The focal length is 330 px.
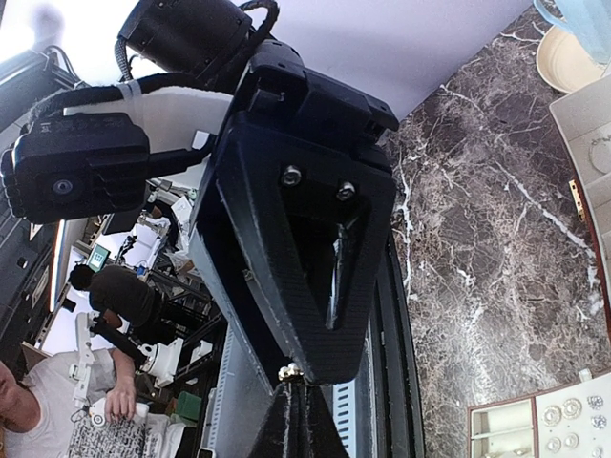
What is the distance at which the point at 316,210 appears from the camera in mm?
116

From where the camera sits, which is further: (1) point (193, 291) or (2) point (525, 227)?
(1) point (193, 291)

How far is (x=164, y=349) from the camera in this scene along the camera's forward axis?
91.7 cm

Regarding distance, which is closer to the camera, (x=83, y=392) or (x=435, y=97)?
(x=435, y=97)

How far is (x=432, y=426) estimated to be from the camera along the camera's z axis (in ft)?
0.85

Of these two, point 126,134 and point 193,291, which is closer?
point 126,134

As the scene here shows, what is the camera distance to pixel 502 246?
0.30m

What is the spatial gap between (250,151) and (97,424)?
957 mm

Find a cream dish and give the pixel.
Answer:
[571, 63]

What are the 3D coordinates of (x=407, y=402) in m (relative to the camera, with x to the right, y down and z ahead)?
(0.117, 0.182, 0.300)

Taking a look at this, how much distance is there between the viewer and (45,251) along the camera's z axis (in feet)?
11.39

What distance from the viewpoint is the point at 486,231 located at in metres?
0.33

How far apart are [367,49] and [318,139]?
546 mm

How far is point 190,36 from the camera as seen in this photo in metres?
0.14

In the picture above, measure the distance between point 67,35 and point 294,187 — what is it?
2.492 feet

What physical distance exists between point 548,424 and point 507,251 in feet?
0.59

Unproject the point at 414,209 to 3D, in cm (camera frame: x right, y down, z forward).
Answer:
(16.9, -2.9, 44.9)

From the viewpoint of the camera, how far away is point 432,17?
490mm
